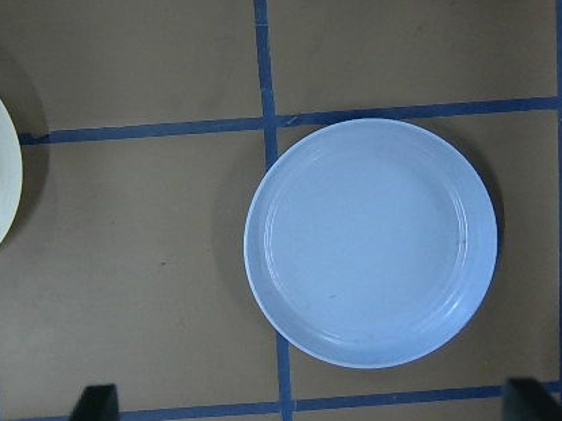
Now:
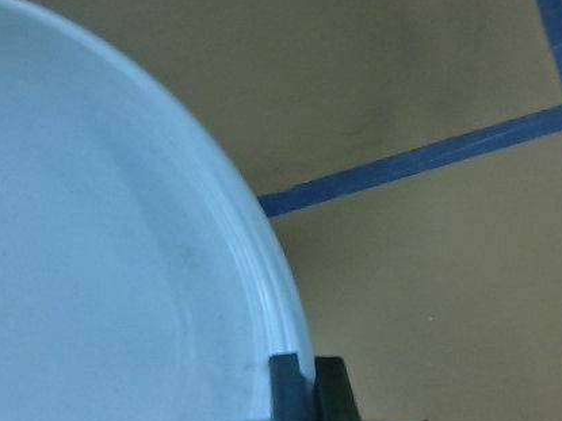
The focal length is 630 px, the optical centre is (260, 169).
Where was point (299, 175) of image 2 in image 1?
[128, 121]
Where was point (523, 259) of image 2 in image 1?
[227, 187]
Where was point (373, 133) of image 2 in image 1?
[168, 109]
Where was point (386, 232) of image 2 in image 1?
[165, 159]
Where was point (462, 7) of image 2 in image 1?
[222, 60]
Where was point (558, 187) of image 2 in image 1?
[250, 155]
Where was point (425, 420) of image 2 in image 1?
[165, 261]
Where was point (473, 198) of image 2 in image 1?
[210, 152]
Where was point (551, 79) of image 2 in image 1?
[256, 103]
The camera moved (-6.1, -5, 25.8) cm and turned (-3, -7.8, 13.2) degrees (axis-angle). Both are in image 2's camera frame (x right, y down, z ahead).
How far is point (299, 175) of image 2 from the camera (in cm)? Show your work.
In image 1: (128, 121)
Lens distortion: small
Corrected for the turn = (128, 121) rotated by (3, 7.8, -13.2) degrees = (203, 110)
Disparity in x = 203 - 299 = -96 px
Pixels from centre = 203 - 260 = -57 px
Depth = (focal length · move right - pixels from centre · move ahead) / disparity = (630 · (-6.1) - (-57) · 25.8) / (-96) = (-3843 - (-1470.6)) / (-96) = -2372.4 / (-96) = 24.7 cm
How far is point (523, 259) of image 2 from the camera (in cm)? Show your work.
In image 1: (227, 187)
Lens distortion: small
Corrected for the turn = (227, 187) rotated by (3, 7.8, -13.2) degrees = (313, 151)
Disparity in x = 313 - 523 = -210 px
Pixels from centre = 313 - 260 = 53 px
Depth = (focal length · move right - pixels from centre · move ahead) / disparity = (630 · (-6.1) - 53 · 25.8) / (-210) = (-3843 - 1367.4) / (-210) = -5210.4 / (-210) = 24.8 cm
